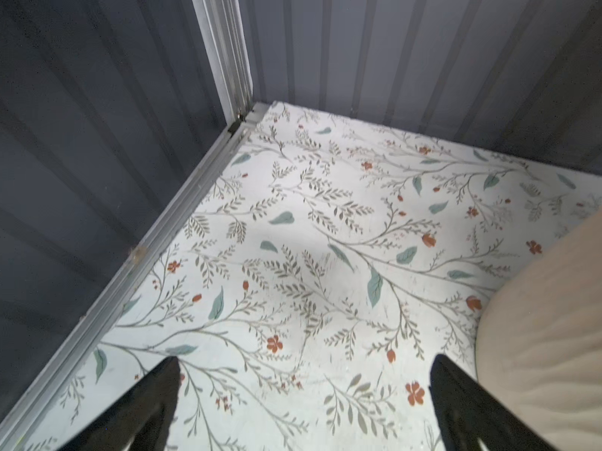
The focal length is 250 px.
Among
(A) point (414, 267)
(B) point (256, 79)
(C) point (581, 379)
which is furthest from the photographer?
(B) point (256, 79)

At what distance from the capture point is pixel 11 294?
23.1 cm

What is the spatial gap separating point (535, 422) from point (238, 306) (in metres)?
0.24

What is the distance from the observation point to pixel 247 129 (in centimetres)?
43.8

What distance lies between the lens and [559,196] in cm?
32.2

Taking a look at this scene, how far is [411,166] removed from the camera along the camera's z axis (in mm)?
355

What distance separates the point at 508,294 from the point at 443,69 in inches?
11.03

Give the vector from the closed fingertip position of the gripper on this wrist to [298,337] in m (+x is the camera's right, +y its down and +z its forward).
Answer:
(-0.002, 0.049, 0.147)

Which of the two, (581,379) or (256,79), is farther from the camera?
(256,79)

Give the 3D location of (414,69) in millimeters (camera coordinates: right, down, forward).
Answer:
(157, -202, 350)

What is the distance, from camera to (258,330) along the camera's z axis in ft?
0.80

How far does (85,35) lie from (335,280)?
322 millimetres

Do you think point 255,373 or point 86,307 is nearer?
point 255,373

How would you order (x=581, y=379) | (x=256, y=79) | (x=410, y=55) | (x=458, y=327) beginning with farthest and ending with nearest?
(x=256, y=79)
(x=410, y=55)
(x=458, y=327)
(x=581, y=379)

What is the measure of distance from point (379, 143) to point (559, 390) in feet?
1.03

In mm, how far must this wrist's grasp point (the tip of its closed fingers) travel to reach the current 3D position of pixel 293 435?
152

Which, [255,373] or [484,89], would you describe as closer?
[255,373]

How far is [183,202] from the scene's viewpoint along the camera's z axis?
15.26 inches

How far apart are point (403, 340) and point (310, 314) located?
0.09 m

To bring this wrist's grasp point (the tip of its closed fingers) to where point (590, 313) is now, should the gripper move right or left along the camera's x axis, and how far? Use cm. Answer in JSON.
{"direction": "right", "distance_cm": 14.8}

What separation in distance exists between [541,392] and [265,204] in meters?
0.28

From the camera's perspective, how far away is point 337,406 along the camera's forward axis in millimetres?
211

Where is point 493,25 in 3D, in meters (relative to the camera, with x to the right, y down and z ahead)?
(0.221, -0.215, 0.289)

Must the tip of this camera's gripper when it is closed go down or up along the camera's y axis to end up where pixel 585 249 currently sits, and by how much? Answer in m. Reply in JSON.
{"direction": "up", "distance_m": 0.038}

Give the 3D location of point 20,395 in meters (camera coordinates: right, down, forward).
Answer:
(-0.286, 0.162, 0.260)

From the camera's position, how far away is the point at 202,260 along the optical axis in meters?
0.28

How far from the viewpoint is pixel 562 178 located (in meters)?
0.34
